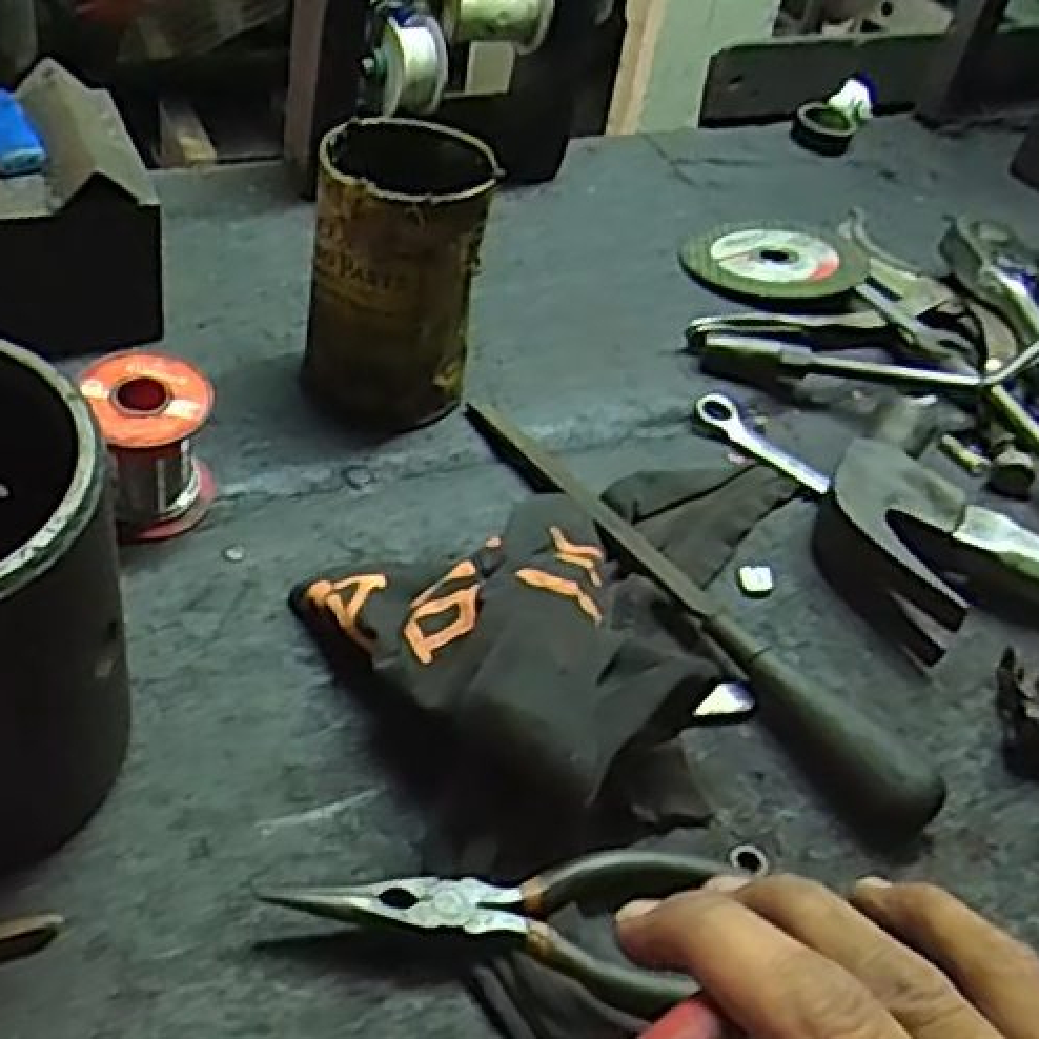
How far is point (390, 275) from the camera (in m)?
0.480
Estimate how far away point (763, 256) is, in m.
0.658
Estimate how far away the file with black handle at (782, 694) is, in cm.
45.8
